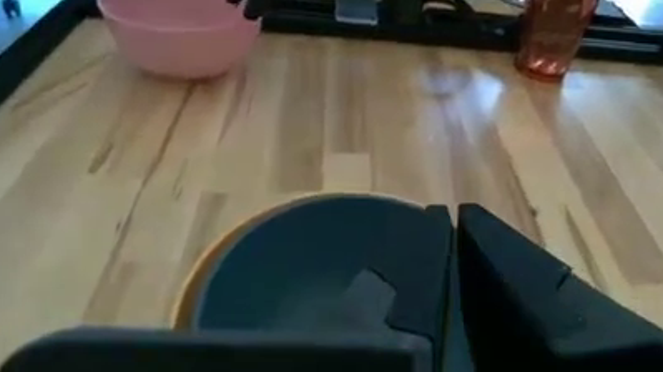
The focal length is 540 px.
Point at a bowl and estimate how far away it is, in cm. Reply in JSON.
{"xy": [185, 35], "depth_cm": 45.9}
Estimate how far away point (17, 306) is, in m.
0.305
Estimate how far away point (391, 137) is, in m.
0.492
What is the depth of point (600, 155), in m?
0.512
